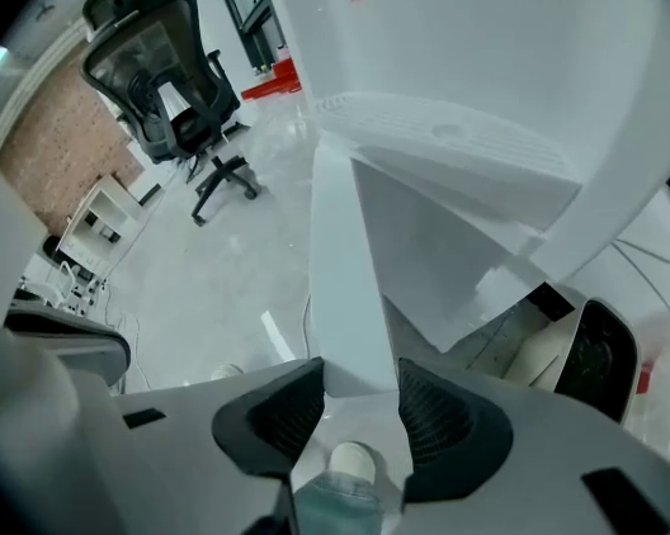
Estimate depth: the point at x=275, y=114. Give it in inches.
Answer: roughly 10.6 in
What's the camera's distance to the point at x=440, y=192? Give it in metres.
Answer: roughly 0.106 m
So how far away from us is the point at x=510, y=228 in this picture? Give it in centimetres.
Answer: roughly 8.1 cm
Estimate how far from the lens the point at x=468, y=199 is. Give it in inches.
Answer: roughly 3.6 in
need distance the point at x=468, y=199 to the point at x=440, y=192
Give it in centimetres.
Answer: roughly 2.0 cm
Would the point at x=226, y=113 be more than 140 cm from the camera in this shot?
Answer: no
